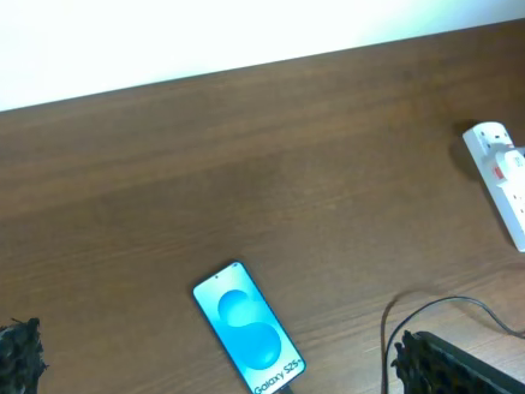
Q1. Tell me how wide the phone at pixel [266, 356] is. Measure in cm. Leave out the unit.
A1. 7.4

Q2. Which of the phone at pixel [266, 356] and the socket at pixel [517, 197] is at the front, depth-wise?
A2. phone

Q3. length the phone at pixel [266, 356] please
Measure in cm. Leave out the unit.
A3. 15.7

